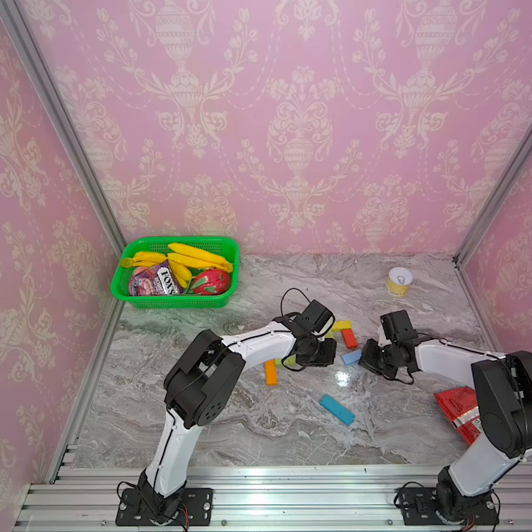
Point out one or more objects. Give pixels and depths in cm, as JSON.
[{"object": "purple snack packet", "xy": [160, 280], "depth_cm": 107.5}, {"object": "red dragon fruit", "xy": [209, 281], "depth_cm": 105.2}, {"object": "lower yellow banana", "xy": [182, 276], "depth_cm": 111.3}, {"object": "green plastic basket", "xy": [121, 282], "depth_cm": 107.2}, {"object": "yellow white can", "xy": [399, 278], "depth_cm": 109.9}]
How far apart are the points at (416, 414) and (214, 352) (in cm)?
59.0
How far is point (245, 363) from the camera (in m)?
0.543
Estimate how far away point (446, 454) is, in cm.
82.6
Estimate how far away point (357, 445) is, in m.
0.838
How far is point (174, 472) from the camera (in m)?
0.623
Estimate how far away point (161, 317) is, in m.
1.077
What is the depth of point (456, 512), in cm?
68.1
